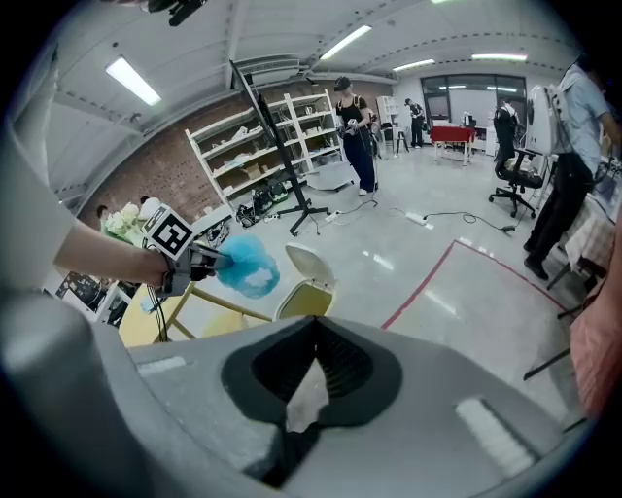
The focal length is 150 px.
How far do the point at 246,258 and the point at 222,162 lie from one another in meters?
3.371

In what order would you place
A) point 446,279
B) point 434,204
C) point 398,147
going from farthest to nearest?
point 398,147 → point 434,204 → point 446,279

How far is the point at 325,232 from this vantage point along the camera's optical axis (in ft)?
5.245

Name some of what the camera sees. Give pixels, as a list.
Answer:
- small white scrap [303, 403]

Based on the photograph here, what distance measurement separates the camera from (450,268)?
2.714 feet

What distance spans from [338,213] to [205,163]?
8.689 feet

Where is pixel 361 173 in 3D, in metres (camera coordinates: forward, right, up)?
(1.896, 0.638, 0.996)

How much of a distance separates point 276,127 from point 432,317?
1.967m

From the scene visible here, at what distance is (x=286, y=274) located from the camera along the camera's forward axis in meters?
1.296

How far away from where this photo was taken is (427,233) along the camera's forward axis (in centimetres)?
113.7

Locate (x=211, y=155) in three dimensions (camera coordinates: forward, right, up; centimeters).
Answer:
(231.2, -207.6, 179.1)

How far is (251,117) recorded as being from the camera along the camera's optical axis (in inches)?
90.47

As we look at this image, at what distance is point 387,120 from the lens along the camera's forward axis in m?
3.877

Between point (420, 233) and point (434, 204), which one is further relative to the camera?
point (434, 204)

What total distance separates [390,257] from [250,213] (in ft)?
7.665

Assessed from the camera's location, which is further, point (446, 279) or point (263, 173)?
point (263, 173)

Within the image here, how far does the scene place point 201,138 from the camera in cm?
208.2

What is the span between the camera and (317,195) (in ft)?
8.254
